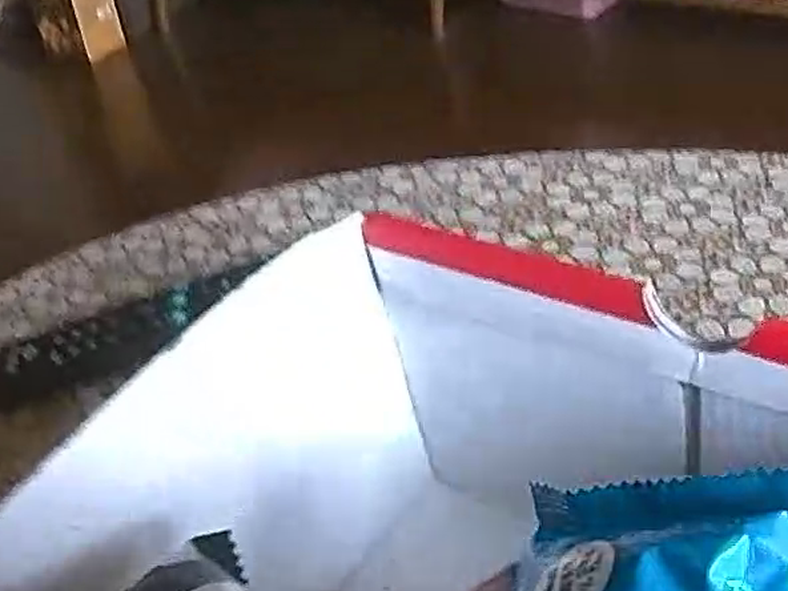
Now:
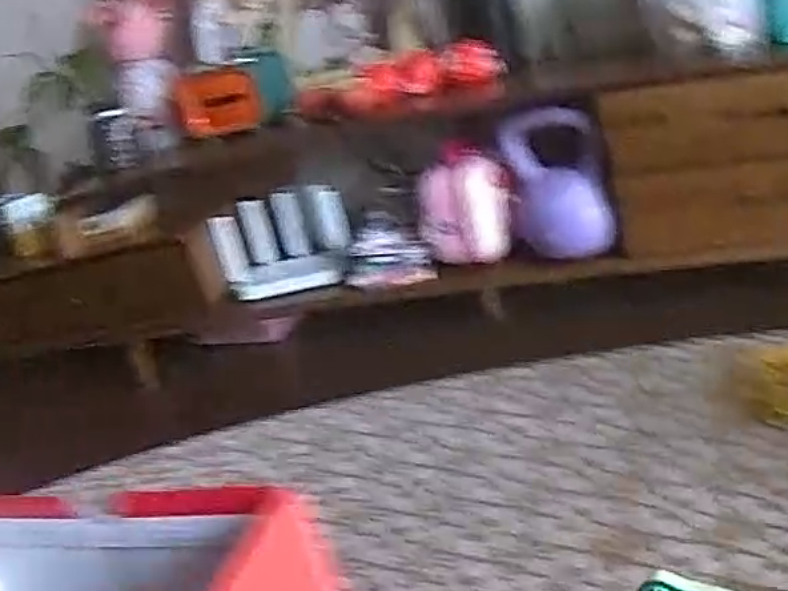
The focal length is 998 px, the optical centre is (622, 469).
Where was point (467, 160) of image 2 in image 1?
out of view
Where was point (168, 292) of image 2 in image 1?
out of view
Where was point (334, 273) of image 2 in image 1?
out of view
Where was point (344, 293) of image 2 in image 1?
out of view
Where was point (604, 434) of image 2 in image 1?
out of view
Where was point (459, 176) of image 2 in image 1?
out of view
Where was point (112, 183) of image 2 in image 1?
out of view
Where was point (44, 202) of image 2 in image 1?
out of view
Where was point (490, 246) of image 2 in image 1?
out of view
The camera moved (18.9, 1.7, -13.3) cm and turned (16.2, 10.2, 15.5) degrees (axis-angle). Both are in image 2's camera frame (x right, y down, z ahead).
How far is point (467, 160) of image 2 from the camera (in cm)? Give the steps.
Same point in image 1: out of view, so can't triangulate
Depth: about 165.4 cm
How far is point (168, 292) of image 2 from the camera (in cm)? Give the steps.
Same point in image 1: out of view, so can't triangulate
Depth: about 181.9 cm
